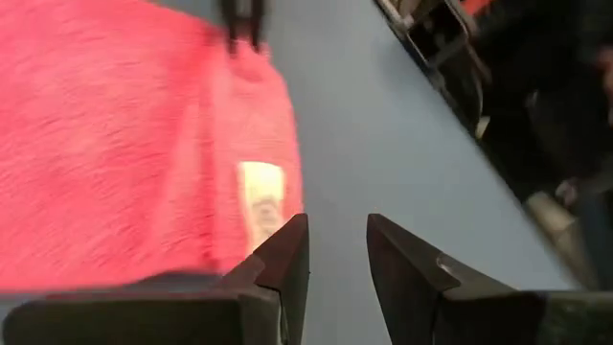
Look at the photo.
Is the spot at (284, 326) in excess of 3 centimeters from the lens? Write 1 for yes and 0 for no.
1

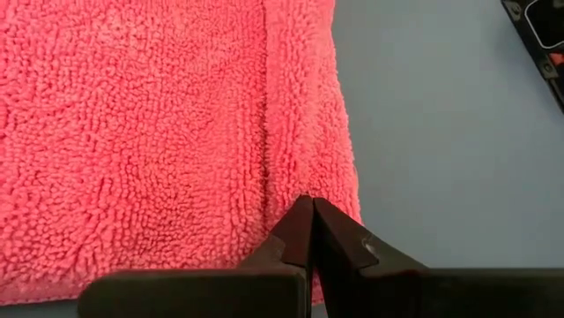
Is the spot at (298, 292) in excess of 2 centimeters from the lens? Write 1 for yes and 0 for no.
1

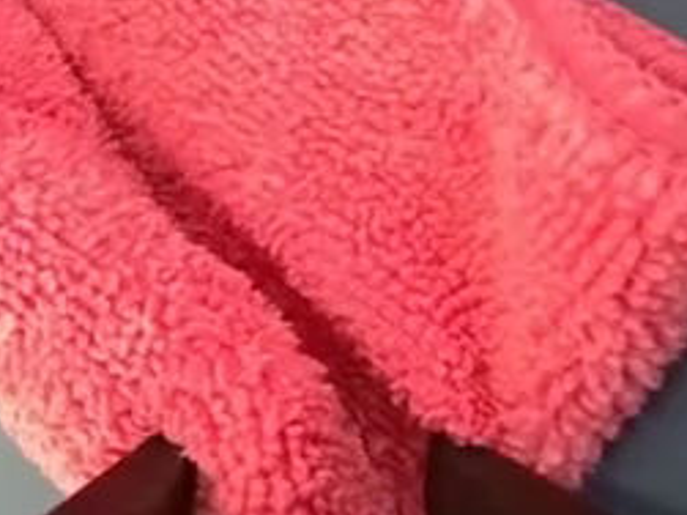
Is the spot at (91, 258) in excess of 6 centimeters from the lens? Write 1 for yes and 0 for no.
1

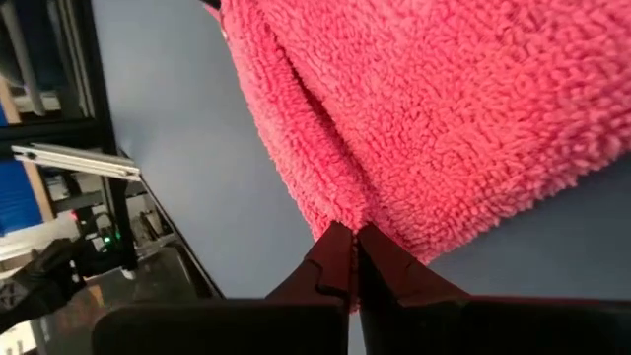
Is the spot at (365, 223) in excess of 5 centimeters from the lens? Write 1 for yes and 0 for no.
1

